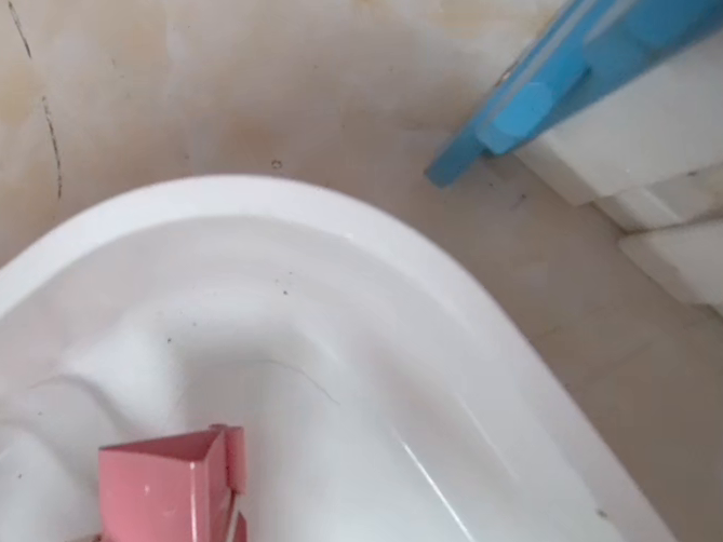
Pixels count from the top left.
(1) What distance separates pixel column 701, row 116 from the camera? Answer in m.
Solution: 0.127 m
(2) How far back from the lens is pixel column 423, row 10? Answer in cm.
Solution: 18.0 cm
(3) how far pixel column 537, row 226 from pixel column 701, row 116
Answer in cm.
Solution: 5.7 cm
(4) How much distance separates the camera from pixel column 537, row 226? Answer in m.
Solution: 0.181 m
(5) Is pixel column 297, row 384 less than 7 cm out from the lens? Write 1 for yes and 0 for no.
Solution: 0
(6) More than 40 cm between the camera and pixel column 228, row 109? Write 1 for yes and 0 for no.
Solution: 0
